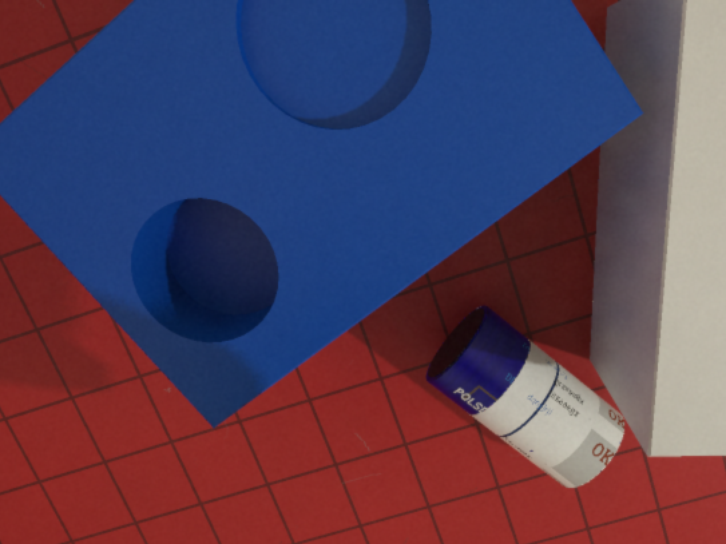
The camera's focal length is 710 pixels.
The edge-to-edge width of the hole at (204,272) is 2.9 cm.
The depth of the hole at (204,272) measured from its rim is 1.9 cm.
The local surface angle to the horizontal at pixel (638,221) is 90 deg.
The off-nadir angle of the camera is 14 deg.
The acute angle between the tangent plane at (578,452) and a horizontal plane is 1 deg.
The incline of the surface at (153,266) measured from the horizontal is 90 deg.
